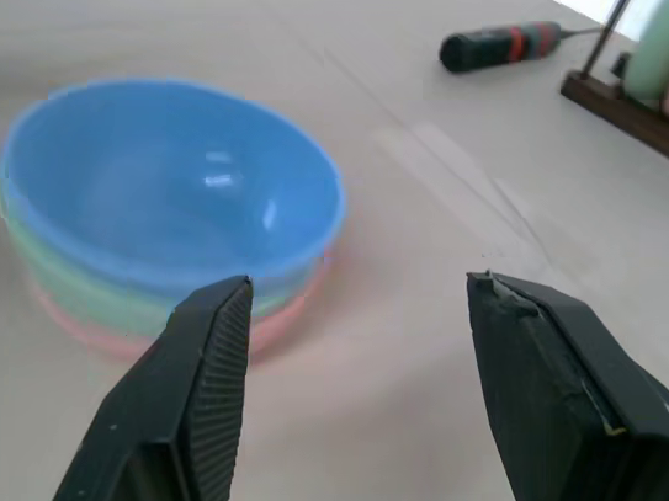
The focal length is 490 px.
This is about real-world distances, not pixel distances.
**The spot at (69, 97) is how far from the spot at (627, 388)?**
0.230 m

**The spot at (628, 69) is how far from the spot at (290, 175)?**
0.362 m

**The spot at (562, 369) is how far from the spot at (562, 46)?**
0.589 m

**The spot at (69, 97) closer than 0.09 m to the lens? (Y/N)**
N

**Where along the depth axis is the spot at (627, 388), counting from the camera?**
0.062 m

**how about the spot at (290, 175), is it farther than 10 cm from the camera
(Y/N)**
Y

